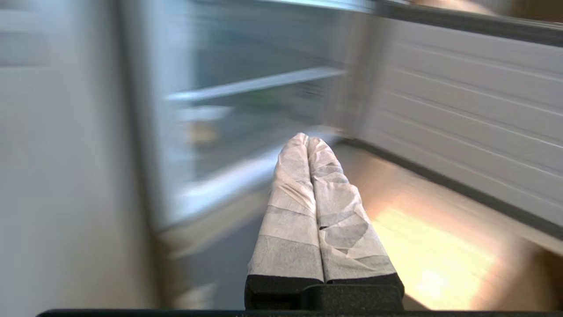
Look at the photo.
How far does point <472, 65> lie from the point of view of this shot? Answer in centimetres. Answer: 56.3 cm
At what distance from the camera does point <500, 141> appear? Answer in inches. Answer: 23.2 in
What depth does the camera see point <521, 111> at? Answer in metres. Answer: 0.551 m
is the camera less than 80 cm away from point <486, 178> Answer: Yes
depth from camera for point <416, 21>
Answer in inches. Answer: 23.1 in
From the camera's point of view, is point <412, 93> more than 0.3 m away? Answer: Yes
